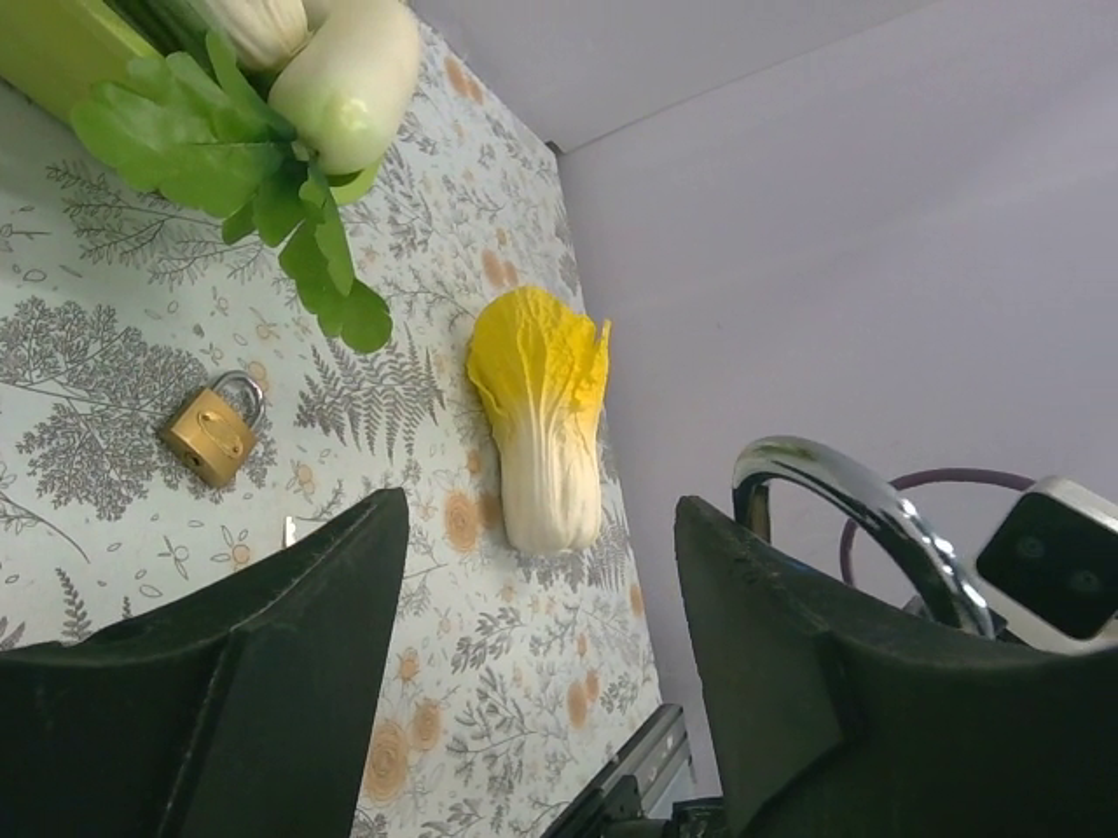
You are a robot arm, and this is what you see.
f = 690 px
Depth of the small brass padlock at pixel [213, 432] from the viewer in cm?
The depth is 30.9 cm.

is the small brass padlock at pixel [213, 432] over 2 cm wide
yes

